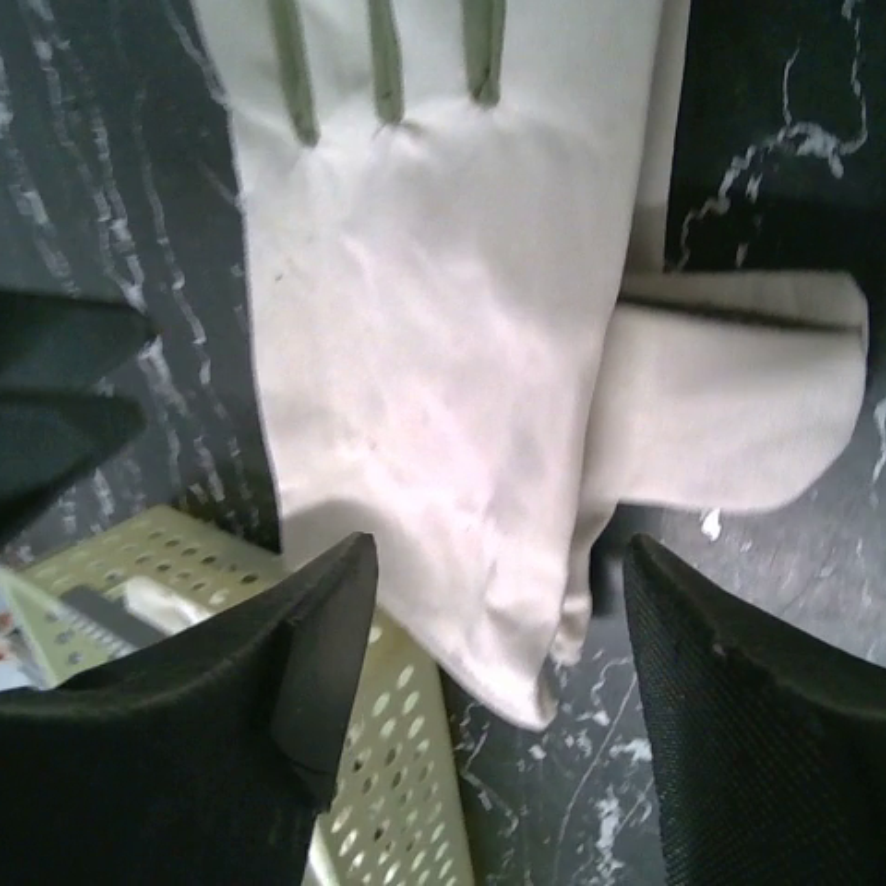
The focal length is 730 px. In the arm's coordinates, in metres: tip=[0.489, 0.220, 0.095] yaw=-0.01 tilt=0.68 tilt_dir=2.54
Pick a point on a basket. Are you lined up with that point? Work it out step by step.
Basket: pixel (394, 831)
Going straight down, the gripper lands at: (577, 480)
Gap right in the image ≈ -0.076 m
Gap up in the image ≈ -0.201 m
Image right, in the arm's axes = (cos(yaw), sin(yaw)) = (cos(-0.01), sin(-0.01)) = (1.000, -0.010)
Image up, in the arm's axes = (-sin(yaw), cos(yaw)) = (0.010, 1.000)
Move = gap right × image right + gap up × image up = -0.076 × (1.000, -0.010) + (-0.201) × (0.010, 1.000) = (-0.078, -0.200) m
Target = tip + move = (0.489, 0.220) + (-0.078, -0.200) = (0.411, 0.020) m
Distance to move = √((-0.078)² + (-0.200)²) = 0.215 m
Lined up (within 0.02 m)? 0.215 ≥ 0.02, so no
